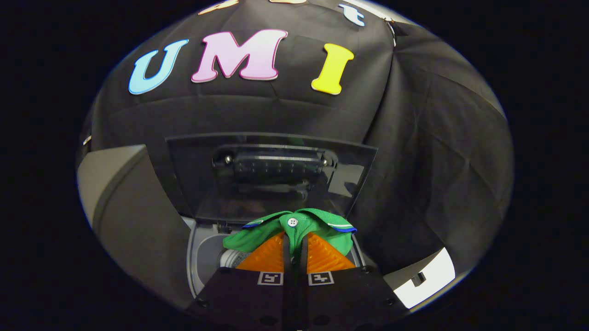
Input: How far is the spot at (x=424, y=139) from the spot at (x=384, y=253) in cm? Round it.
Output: 79 cm.
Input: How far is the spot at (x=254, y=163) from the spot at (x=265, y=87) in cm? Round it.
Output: 50 cm.
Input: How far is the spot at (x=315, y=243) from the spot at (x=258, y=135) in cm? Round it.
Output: 17 cm.
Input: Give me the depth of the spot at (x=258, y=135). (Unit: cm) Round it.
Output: 20 cm.
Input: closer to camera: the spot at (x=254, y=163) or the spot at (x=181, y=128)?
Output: The spot at (x=254, y=163).
